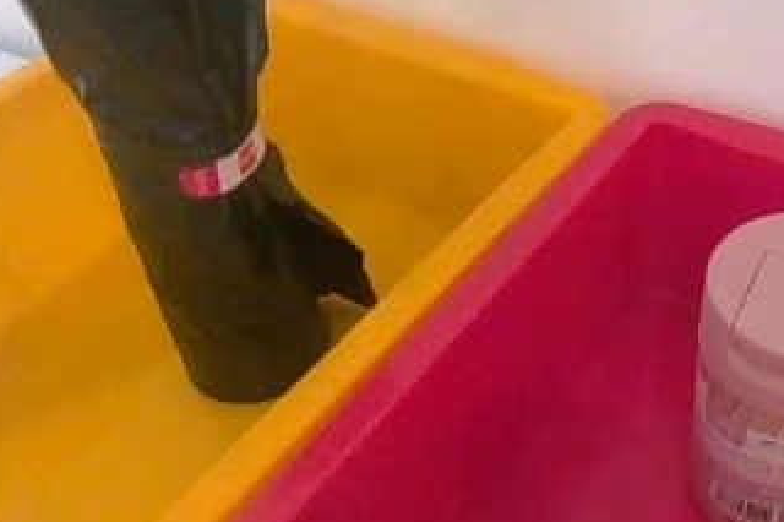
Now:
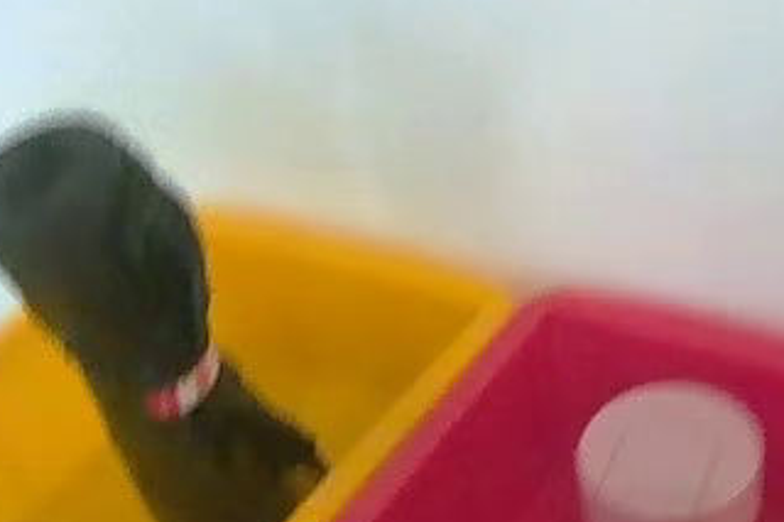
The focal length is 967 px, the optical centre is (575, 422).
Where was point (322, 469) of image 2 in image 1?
[372, 293]
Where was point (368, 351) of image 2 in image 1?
[423, 161]
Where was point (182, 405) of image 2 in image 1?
[222, 184]
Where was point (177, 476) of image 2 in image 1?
[207, 277]
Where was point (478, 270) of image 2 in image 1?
[563, 74]
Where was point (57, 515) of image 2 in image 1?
[53, 320]
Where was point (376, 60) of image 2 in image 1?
out of view
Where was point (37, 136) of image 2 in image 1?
out of view
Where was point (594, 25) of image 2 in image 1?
out of view
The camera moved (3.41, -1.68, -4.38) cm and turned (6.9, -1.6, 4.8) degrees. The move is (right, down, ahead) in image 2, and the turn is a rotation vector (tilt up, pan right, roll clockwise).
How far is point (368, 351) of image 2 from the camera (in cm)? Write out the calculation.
Same point in image 1: (423, 161)
Lens distortion: small
With the camera's turn undone = (423, 161) rotated by (-6.9, 1.6, -4.8) degrees = (438, 295)
Shift in x = 438 - 368 = 70 px
Pixels from centre = 438 - 575 = -137 px
Depth = (focal length * move right - pixels from centre * move ahead) / shift = (967 * 3.41 - (-137) * (-4.38)) / 70 = (3297.47 - 600.06) / 70 = 2697.41 / 70 = 38.5 cm
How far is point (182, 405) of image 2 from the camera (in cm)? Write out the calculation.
Same point in image 1: (222, 184)
Lens distortion: small
With the camera's turn undone = (222, 184) rotated by (-6.9, 1.6, -4.8) degrees = (246, 334)
Shift in y = 334 - 405 = -71 px
Pixels from centre = 334 - 422 = -88 px
Depth = (focal length * move down - pixels from centre * move ahead) / shift = (967 * (-1.68) - (-88) * (-4.38)) / (-71) = (-1624.56 - 385.44) / (-71) = -2010 / (-71) = 28.3 cm
